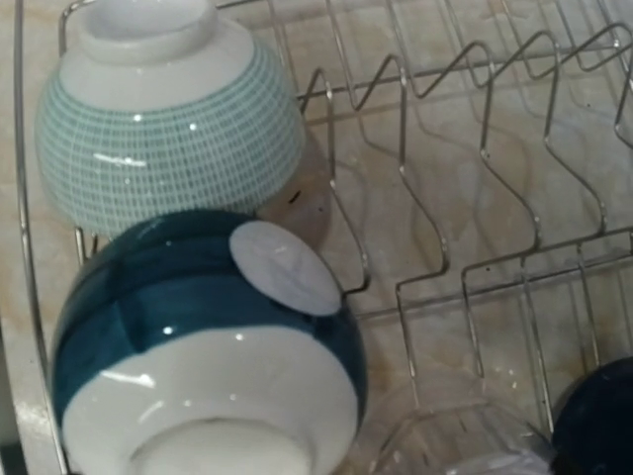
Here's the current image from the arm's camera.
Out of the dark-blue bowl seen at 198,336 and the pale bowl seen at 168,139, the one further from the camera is the pale bowl.
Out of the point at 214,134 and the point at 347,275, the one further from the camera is the point at 347,275.
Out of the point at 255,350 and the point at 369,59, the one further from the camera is the point at 369,59.
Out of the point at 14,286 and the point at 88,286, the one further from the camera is the point at 14,286.
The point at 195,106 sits 16 cm from the camera.
